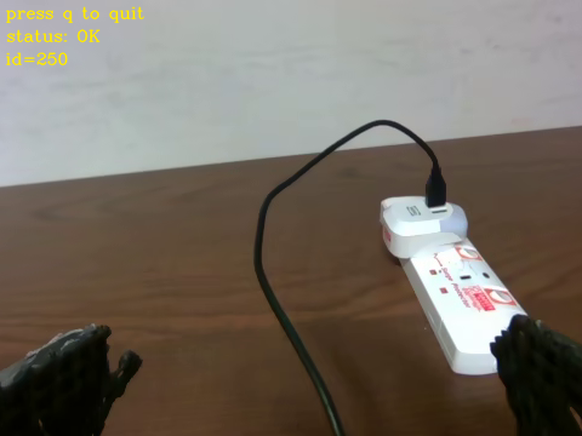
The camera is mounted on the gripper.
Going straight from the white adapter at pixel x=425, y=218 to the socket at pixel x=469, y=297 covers 74 mm.
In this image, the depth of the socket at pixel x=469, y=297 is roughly 297 mm.
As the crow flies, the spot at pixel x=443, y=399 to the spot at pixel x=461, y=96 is 486 mm.
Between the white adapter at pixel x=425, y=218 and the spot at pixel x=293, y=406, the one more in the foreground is the spot at pixel x=293, y=406.
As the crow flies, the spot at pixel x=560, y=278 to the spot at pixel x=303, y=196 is 288 mm.
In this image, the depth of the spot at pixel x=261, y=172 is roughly 582 mm.
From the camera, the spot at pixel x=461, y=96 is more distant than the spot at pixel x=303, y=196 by 91 mm.
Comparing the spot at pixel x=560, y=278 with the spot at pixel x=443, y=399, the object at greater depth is the spot at pixel x=560, y=278.
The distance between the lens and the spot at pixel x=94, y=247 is 452 mm.
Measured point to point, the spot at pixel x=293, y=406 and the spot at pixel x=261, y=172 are 377 mm apart.
